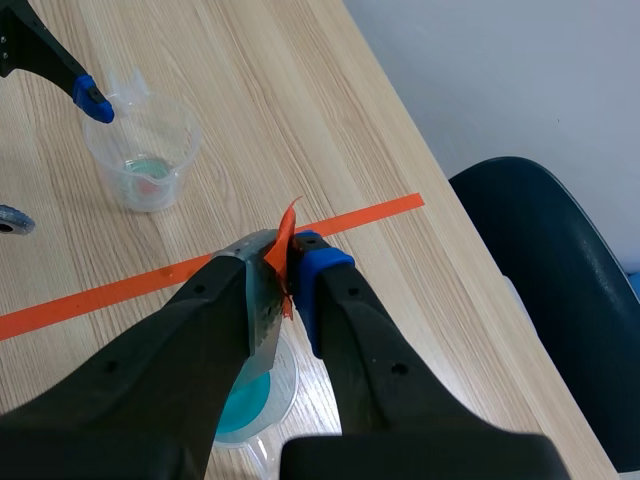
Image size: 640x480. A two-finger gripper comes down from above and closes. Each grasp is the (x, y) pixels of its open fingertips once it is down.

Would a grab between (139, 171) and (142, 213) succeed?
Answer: Yes

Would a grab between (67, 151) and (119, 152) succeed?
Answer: Yes

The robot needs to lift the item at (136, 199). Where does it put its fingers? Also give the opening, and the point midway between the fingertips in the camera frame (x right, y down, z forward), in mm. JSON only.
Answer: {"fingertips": [[89, 177], [198, 180]], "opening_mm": 90, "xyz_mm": [-161, -53, 350]}

